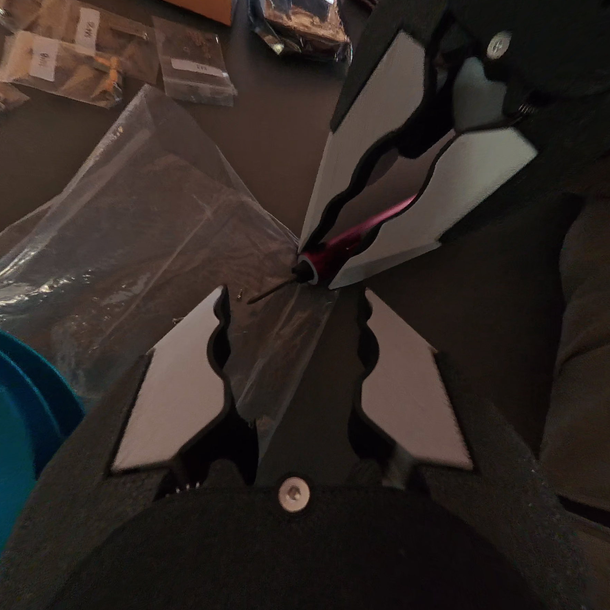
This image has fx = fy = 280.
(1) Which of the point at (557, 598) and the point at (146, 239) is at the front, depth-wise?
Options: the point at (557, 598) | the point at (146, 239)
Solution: the point at (557, 598)
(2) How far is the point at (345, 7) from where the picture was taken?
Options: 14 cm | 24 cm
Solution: 24 cm
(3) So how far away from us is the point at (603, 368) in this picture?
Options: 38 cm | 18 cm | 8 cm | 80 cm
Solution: 18 cm
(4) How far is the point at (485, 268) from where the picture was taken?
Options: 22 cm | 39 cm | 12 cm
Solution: 22 cm
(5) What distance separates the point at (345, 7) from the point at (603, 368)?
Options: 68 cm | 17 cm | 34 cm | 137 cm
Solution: 34 cm
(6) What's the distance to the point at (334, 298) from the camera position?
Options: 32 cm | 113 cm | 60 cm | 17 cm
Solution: 17 cm
